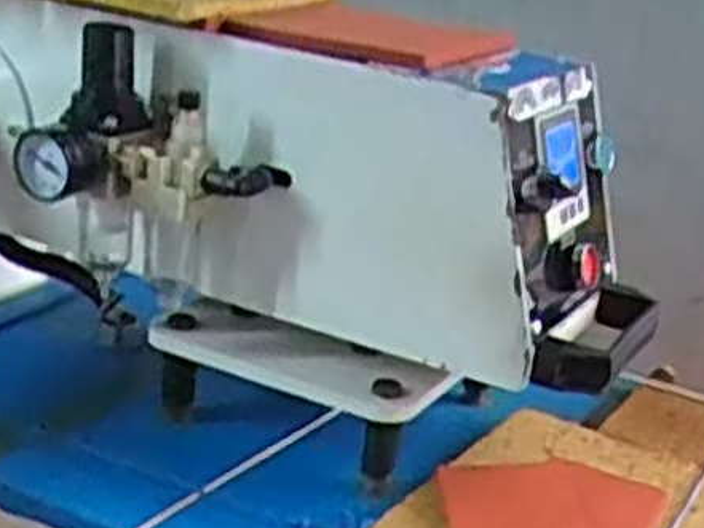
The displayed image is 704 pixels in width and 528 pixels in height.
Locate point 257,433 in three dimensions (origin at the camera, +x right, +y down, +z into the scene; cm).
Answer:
(-6.2, 11.2, 76.8)

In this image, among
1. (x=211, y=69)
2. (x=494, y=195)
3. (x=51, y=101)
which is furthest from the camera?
(x=51, y=101)

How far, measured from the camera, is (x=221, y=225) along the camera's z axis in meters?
0.693

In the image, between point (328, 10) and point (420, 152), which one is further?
point (328, 10)

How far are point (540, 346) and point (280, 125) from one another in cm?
19.4

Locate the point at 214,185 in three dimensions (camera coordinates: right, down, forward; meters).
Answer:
(-0.078, -0.044, 0.671)

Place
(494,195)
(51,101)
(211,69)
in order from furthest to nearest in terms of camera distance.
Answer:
(51,101)
(211,69)
(494,195)

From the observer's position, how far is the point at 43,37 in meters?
0.740

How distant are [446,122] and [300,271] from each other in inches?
5.46

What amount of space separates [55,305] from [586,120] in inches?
17.65

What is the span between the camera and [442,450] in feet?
2.693

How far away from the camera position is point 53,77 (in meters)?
0.748

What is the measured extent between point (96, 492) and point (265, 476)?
123mm

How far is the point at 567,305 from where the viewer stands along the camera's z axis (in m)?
0.688

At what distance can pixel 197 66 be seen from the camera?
68.3cm

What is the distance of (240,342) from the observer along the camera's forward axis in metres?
0.721

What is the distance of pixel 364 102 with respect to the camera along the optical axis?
636mm

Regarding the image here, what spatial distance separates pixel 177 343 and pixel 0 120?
187 millimetres

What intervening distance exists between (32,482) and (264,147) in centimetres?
23.7

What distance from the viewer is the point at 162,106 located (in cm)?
69.5

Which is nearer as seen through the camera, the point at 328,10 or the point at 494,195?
the point at 494,195

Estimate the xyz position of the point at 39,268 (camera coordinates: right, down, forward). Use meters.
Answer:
(-0.237, 0.004, 0.904)

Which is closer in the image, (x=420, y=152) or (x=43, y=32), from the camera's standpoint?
(x=420, y=152)
